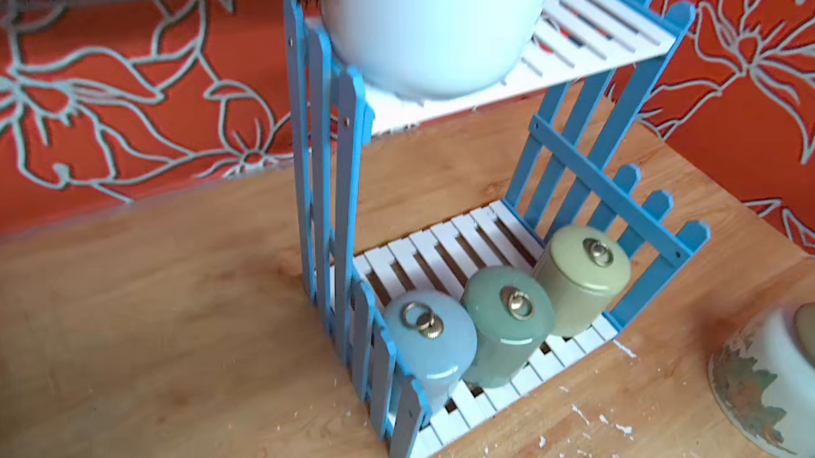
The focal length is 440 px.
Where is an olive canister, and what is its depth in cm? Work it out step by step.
Pixel: (504, 297)
Opposite edges: (506, 266), (510, 379)
Apparent span = sqrt((510 - 506)**2 + (379 - 266)**2) = 113 px
True span ~ 9.7 cm
Distance from the camera = focal length * true span / apparent span = 440 * 9.7 / 113 = 37.8 cm
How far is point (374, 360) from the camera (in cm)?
32.2
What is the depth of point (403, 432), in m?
0.316
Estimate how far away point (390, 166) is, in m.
0.635
